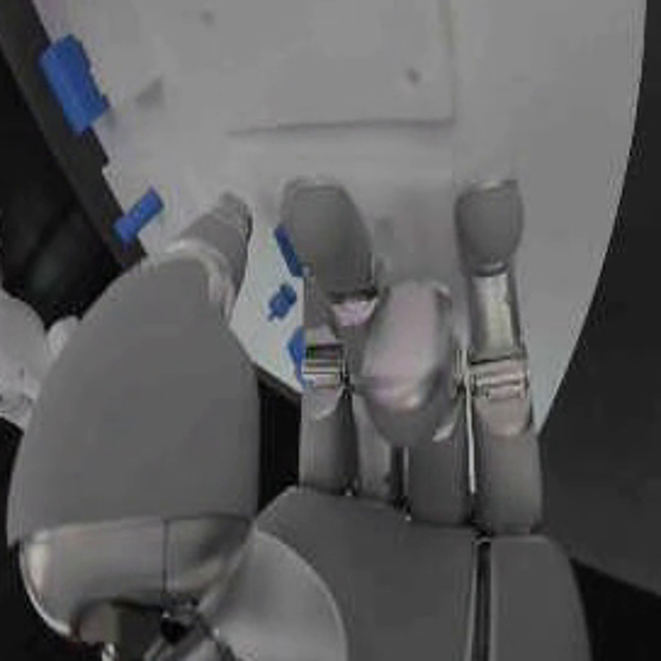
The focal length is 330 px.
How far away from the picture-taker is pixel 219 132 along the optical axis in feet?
0.492

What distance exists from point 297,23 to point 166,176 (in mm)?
144

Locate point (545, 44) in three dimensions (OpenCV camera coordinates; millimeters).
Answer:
(58, -58, 64)

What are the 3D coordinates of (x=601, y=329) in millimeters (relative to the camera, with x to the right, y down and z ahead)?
(106, 1, 106)

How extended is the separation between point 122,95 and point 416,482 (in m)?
0.220

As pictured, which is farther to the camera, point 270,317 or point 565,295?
point 270,317

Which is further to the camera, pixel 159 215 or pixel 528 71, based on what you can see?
pixel 159 215

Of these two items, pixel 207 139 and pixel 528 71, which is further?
pixel 207 139

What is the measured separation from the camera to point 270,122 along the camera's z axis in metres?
0.124

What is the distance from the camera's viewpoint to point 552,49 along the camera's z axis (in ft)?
0.209

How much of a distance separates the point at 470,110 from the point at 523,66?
0.065 ft

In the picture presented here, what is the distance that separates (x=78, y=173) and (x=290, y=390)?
0.432 metres

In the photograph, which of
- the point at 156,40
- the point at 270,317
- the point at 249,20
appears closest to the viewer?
the point at 249,20

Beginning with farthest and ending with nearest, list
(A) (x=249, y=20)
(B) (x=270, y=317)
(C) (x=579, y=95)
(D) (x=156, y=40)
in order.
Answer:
(B) (x=270, y=317), (D) (x=156, y=40), (A) (x=249, y=20), (C) (x=579, y=95)

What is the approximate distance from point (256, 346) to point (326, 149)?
231 millimetres

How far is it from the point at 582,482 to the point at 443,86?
0.194m

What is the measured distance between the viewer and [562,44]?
0.062 m

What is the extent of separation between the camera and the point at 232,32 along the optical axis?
10.4cm

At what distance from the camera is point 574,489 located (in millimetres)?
170

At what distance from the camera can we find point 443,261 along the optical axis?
4.72 inches

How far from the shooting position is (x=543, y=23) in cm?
6.1

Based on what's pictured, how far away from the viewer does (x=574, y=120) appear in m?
0.071

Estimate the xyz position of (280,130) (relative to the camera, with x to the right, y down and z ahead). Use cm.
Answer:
(-2.1, -6.9, 13.0)
